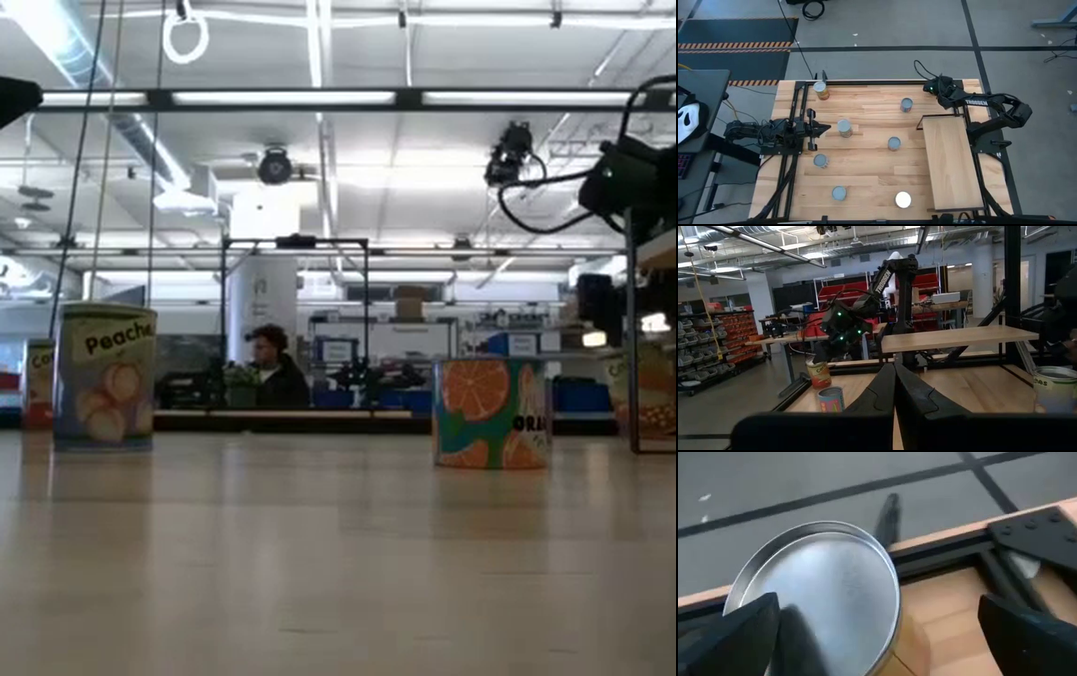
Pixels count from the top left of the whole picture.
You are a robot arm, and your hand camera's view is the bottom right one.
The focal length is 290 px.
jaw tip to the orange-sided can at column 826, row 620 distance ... 0.022 m
